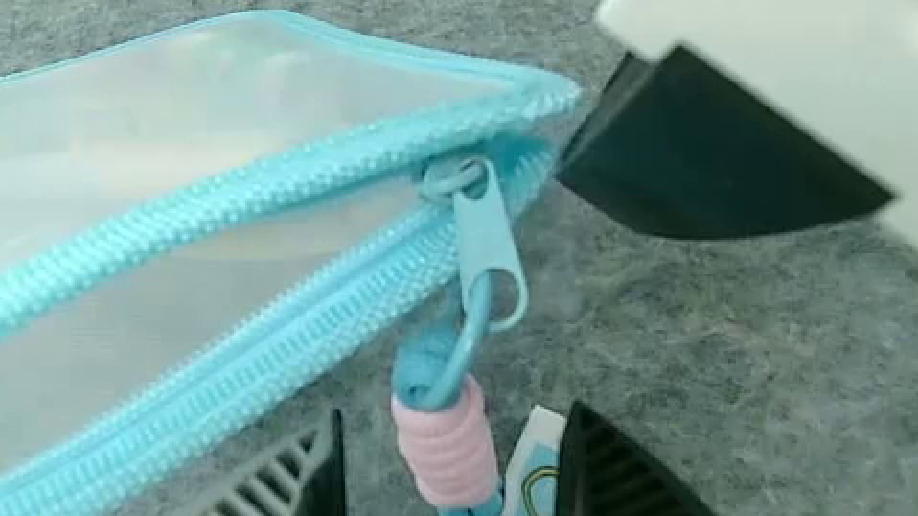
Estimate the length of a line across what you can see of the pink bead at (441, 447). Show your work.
True size ≈ 1.4 cm
Opposite edges: (404, 456), (490, 437)
Size in the image = √((490 - 404)² + (456 - 437)²) = 88 px
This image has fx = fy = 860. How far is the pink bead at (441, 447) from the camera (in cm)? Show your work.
Distance = focal length · true size / size in the image = 860 · 1.4 / 88 = 13.7 cm
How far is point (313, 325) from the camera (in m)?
0.116
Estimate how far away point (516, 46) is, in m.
0.287
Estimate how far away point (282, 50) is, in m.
0.279
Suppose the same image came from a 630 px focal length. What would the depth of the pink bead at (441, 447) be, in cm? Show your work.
Distance = focal length · true size / size in the image = 630 · 1.4 / 88 = 10.0 cm
